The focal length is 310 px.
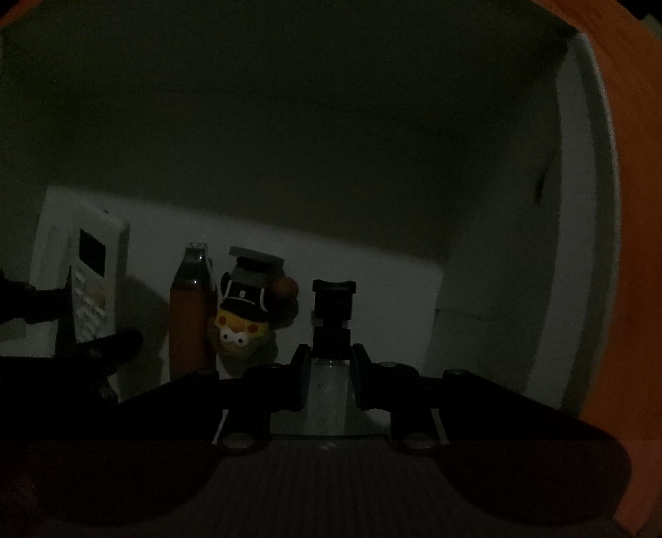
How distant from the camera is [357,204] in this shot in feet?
0.54

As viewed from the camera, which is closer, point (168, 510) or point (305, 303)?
point (168, 510)

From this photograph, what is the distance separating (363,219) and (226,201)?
3.09 inches

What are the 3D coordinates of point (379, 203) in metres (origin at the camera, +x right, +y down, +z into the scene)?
(0.024, -0.043, 0.166)

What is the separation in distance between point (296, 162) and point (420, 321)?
113mm

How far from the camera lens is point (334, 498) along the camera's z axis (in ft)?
0.13

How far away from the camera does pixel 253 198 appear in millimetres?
165

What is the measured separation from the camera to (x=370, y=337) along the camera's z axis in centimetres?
16.8

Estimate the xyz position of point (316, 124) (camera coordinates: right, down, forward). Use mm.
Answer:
(-11, -92, 165)

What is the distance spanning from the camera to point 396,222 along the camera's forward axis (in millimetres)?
166

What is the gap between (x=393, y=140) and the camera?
166 mm

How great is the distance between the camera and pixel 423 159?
16.6 cm

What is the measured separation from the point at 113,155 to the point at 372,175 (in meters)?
0.18

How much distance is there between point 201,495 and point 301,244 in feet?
0.46

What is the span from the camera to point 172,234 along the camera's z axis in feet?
0.54

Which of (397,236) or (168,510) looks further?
(397,236)

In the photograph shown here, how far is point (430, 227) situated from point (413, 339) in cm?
6.4

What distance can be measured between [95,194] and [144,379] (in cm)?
13.2

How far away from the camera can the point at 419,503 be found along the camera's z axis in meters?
0.04

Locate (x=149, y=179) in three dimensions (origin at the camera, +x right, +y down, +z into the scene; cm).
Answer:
(-11.9, -6.5, 16.3)

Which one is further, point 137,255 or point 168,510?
point 137,255
